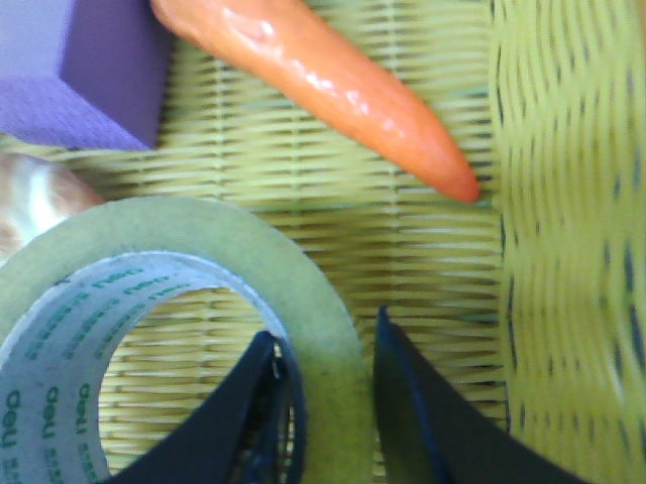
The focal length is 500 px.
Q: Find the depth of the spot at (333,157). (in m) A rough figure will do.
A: 0.20
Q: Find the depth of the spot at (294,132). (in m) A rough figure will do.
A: 0.20
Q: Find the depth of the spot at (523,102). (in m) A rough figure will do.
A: 0.17
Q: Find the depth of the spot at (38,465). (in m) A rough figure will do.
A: 0.12
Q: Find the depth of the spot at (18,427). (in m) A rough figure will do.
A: 0.11
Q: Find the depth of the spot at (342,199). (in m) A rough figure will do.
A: 0.19
